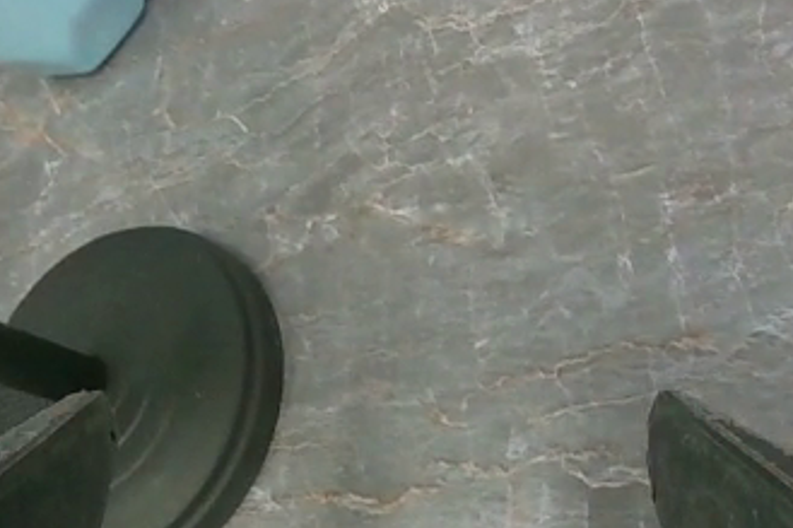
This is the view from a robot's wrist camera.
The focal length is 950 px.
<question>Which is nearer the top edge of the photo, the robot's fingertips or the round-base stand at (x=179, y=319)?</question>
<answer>the round-base stand at (x=179, y=319)</answer>
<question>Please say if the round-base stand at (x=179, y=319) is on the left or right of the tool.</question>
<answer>left</answer>
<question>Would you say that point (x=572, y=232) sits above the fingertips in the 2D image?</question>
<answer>yes</answer>
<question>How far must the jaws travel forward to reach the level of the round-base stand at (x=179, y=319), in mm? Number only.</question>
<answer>94</answer>
